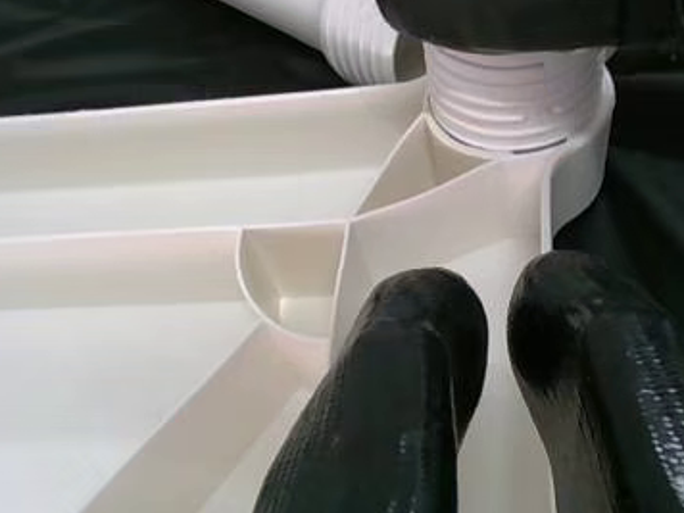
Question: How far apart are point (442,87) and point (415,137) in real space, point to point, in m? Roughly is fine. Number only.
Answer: 0.03

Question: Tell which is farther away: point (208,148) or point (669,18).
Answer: point (208,148)

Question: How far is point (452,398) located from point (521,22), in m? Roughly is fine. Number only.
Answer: 0.10

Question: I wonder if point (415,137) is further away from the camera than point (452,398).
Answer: Yep.

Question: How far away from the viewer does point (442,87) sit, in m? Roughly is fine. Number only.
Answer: 0.20

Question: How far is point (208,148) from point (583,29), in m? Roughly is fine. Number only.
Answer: 0.14

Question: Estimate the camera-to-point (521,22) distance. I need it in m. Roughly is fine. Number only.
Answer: 0.15

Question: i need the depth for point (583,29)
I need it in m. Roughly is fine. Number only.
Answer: 0.15

